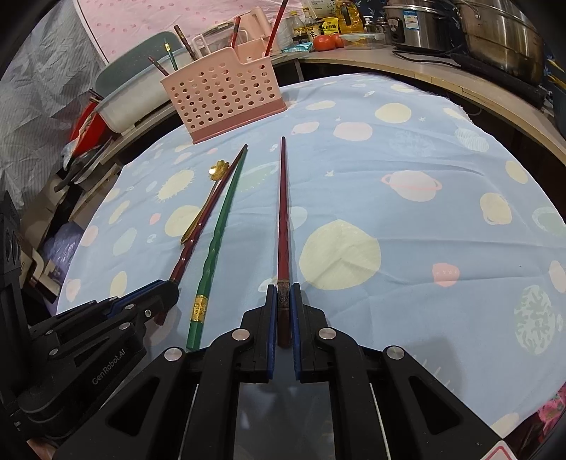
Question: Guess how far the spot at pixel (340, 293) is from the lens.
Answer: Roughly 12.1 cm.

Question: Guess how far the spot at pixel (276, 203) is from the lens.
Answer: Roughly 18.4 cm.

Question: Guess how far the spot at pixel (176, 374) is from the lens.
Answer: Roughly 5.5 cm.

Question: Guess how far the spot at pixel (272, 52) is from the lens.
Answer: Roughly 66.0 cm.

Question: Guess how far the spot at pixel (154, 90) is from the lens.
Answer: Roughly 52.7 cm.

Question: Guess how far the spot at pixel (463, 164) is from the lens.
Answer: Roughly 15.3 cm.

